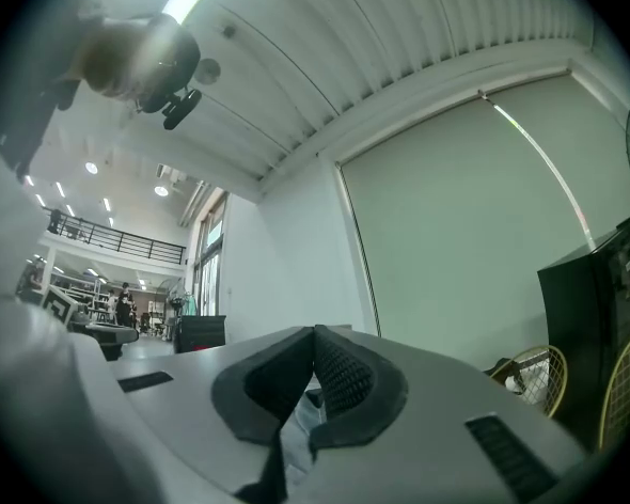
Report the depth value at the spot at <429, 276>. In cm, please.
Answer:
93.5
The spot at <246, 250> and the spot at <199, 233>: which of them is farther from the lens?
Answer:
spot at <199, 233>
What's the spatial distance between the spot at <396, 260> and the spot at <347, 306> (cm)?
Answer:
49.0
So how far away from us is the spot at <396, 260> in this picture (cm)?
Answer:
110.3
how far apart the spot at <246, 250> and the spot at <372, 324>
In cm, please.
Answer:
187.0
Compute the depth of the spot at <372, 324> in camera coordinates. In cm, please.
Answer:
104.2
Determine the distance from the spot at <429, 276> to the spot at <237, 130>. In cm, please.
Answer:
219.4
